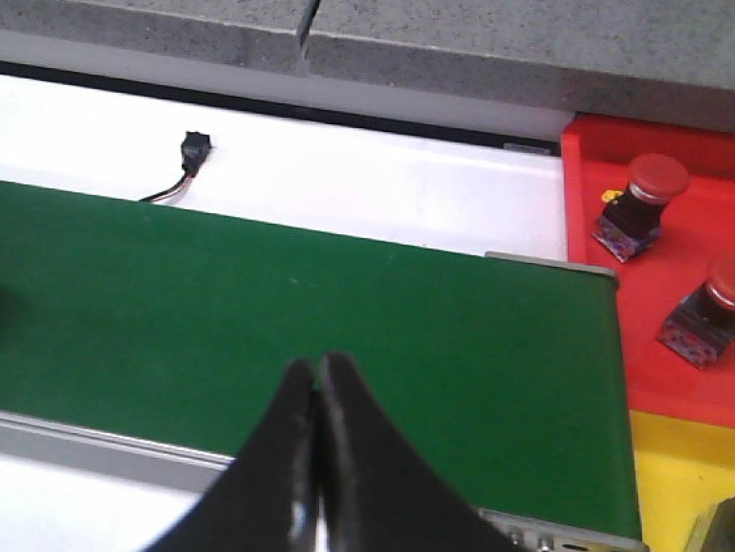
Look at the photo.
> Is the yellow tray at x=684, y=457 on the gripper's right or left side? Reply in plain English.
I'd say right.
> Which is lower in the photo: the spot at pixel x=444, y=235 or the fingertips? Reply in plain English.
In the photo, the fingertips appear lower than the spot at pixel x=444, y=235.
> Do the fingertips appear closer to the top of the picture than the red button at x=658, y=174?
No.
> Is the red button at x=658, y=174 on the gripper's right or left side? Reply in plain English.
I'd say right.
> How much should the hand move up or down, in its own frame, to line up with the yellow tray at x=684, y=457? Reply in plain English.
Around 18.5 centimeters down, I think.
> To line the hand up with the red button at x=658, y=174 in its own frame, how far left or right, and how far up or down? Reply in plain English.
The gripper should go 21.8 centimeters right and 4.2 centimeters down.
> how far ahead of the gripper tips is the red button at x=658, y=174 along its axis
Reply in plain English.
Still 31.0 centimeters.
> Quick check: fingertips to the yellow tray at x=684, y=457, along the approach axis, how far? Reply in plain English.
21.2 centimeters or so.
